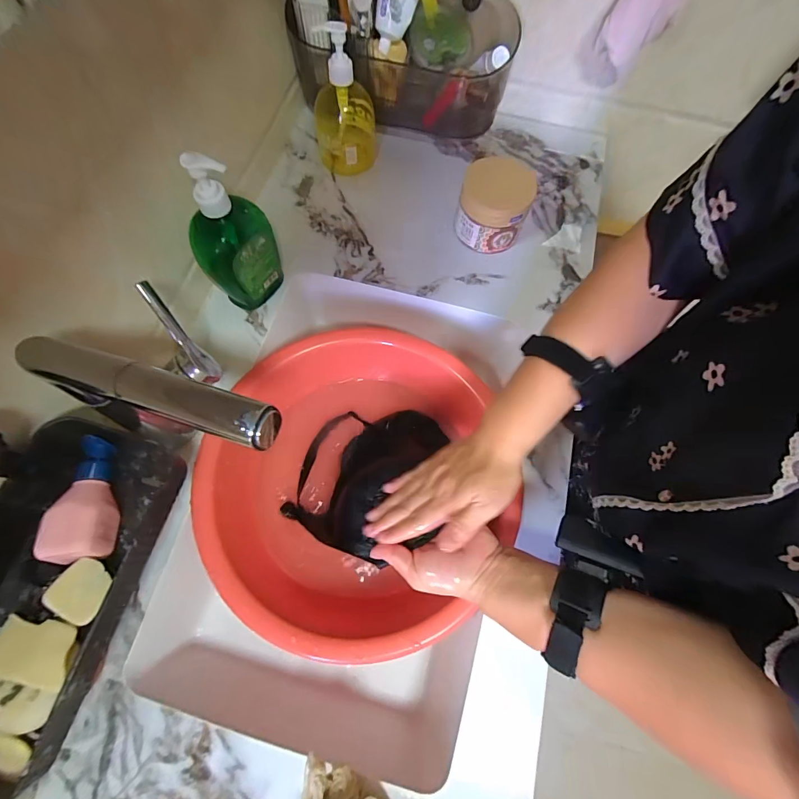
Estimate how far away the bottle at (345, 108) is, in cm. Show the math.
Edge pixels: (332, 20), (352, 175)
Actual size: about 21.3 cm
Size in the image = sqrt((352 - 332)^2 + (175 - 20)^2) = 156 px
Focal length: about 380 px
Distance from the camera = focal length * actual size / size in the image = 380 * 21.3 / 156 = 51.9 cm
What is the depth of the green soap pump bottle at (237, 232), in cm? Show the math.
Edge pixels: (179, 157), (283, 281)
Actual size: about 17.9 cm
Size in the image = sqrt((283 - 179)^2 + (281 - 157)^2) = 162 px
Distance from the camera = focal length * actual size / size in the image = 380 * 17.9 / 162 = 42.0 cm
